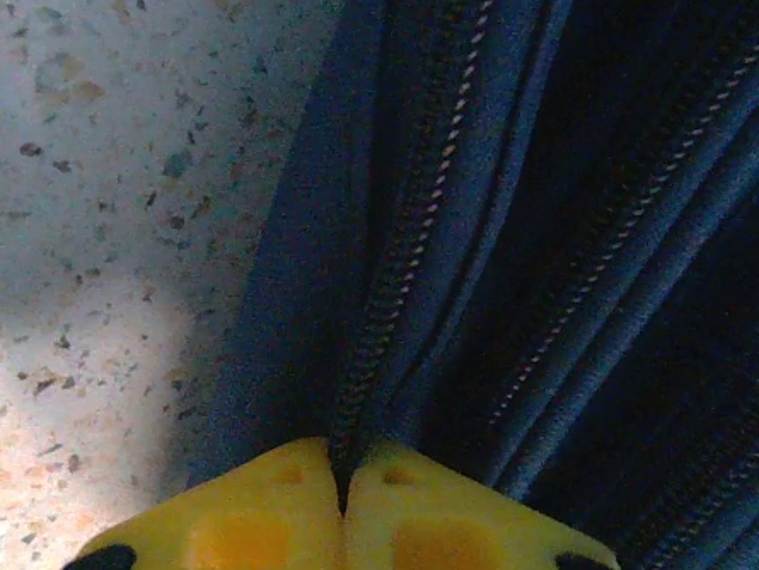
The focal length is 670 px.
Does the bag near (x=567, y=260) appear on the left or right relative to the tool tip? Format: JSON
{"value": "right"}
From the tips of the fingers, how far forward along the approach axis is the bag in centimetres? Format: JSON
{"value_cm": 1.1}
wrist camera: gripper needs up or down to point at the bag? Format: JSON
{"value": "up"}
